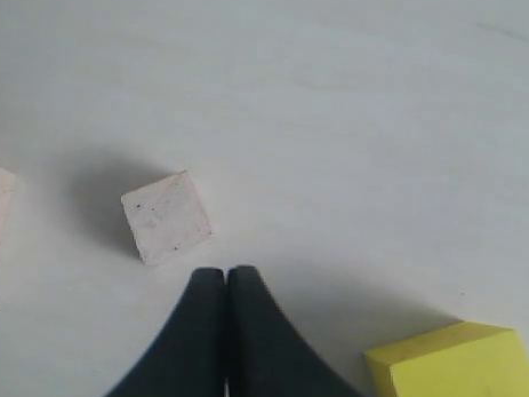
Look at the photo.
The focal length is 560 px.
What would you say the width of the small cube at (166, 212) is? The width of the small cube at (166, 212) is 39 mm.
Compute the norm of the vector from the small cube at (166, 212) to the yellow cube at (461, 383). The 3D distance between the small cube at (166, 212) and the yellow cube at (461, 383) comes to 159 mm.
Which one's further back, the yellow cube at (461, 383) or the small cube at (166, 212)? In terms of distance to the camera, between the yellow cube at (461, 383) and the small cube at (166, 212) the larger belongs to the small cube.
